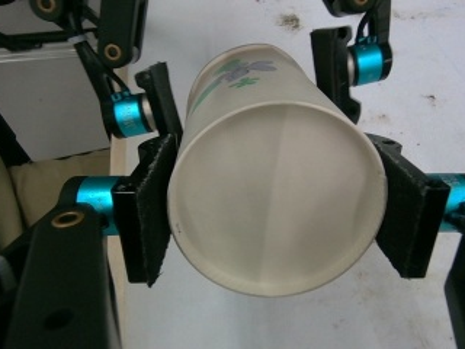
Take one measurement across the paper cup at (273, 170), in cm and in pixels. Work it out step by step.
True size ≈ 5.4 cm
Endpoints: (185, 254), (338, 109)
Size in the image = √((338 − 185)² + (254 − 109)²) = 211 px
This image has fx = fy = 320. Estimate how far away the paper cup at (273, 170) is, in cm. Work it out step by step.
Distance = focal length × true size / size in the image = 320 × 5.4 / 211 = 8.2 cm
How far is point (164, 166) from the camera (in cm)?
8.9
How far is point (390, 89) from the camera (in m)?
0.274
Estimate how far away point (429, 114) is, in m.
0.259
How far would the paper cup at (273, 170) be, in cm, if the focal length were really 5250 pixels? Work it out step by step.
Distance = focal length × true size / size in the image = 5250 × 5.4 / 211 = 134.4 cm
